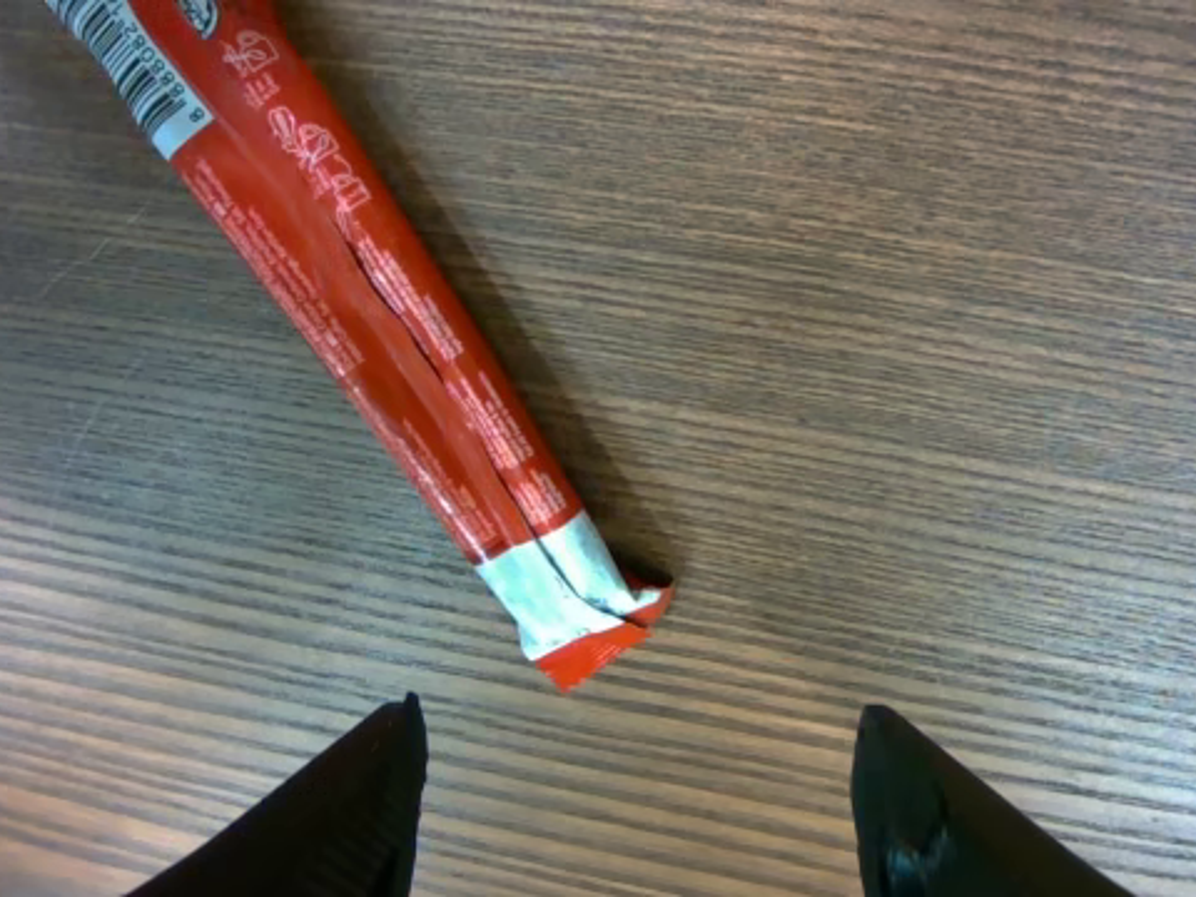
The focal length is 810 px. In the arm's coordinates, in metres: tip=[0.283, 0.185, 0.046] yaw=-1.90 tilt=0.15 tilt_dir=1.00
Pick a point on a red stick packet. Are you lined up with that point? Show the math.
Red stick packet: at (223, 90)
Where the gripper would land: (685, 518)
Offset right in the picture ≈ -0.070 m
Offset up in the picture ≈ 0.071 m
Picture right, in the arm's axes = (cos(yaw), sin(yaw)) = (cos(-1.90), sin(-1.90)) = (-0.323, -0.946)
Picture up, in the arm's axes = (-sin(yaw), cos(yaw)) = (0.946, -0.323)
Move = offset right × picture right + offset up × picture up = -0.070 × (-0.323, -0.946) + 0.071 × (0.946, -0.323) = (0.090, 0.043) m
New position = tip + move = (0.283, 0.185) + (0.090, 0.043) = (0.373, 0.228) m
Distance to move = √(0.090² + 0.043²) = 0.100 m
Lined up (within 0.02 m)? 0.100 ≥ 0.02, so no
